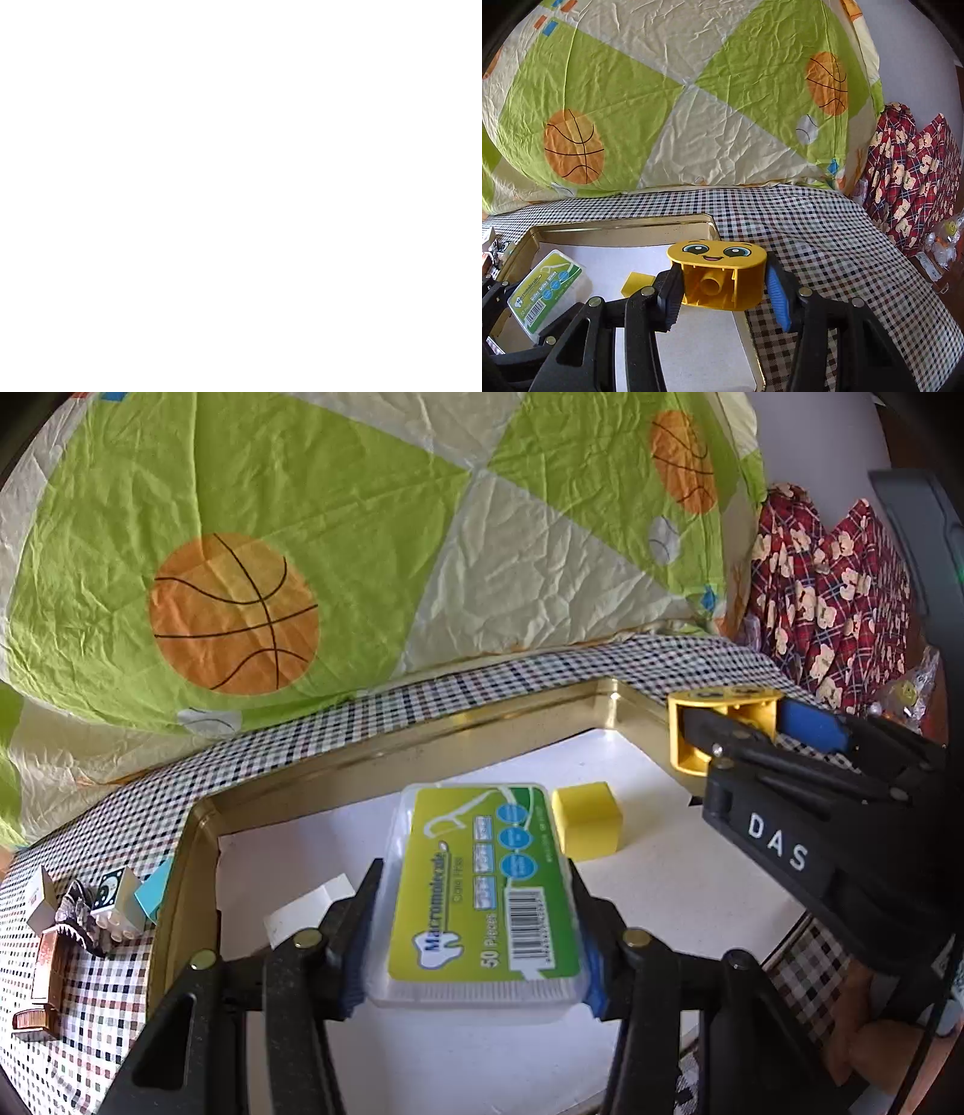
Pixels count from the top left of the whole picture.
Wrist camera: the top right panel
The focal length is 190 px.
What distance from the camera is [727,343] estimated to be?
12.3 centimetres

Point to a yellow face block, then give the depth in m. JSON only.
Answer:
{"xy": [720, 271], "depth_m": 0.098}

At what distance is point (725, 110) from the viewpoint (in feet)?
0.992

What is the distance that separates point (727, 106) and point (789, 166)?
0.609 ft

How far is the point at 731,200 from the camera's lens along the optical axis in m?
0.347

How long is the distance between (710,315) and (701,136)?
285 millimetres

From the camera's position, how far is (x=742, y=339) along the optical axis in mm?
121

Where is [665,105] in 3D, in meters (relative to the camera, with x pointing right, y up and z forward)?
(-0.102, 0.177, 0.273)

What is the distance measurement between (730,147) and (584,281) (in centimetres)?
32.4

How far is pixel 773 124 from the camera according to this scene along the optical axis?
33.5 centimetres

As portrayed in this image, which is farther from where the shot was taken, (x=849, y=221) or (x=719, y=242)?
(x=849, y=221)

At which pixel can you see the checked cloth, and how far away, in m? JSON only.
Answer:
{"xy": [813, 229], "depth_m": 0.283}

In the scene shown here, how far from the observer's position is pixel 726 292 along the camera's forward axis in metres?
0.098

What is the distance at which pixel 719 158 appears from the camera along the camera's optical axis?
347 mm

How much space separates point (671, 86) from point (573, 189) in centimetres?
29.9

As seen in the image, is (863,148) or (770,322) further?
(863,148)

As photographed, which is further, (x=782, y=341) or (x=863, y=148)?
(x=863, y=148)

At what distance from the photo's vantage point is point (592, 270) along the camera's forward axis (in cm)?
17.9

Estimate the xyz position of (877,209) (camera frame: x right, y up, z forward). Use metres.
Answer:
(0.448, -0.006, 0.410)
